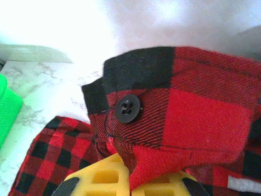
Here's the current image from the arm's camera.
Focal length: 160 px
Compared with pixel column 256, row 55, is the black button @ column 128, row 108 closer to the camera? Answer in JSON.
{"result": true}
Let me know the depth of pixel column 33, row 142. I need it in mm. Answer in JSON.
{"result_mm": 425}
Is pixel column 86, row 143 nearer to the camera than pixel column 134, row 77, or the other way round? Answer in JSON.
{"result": "pixel column 134, row 77"}
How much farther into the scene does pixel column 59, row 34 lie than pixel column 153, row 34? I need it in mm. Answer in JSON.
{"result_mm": 70}
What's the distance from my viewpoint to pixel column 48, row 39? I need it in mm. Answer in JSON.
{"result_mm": 433}
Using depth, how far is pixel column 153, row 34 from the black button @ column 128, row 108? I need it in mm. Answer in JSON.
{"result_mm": 310}
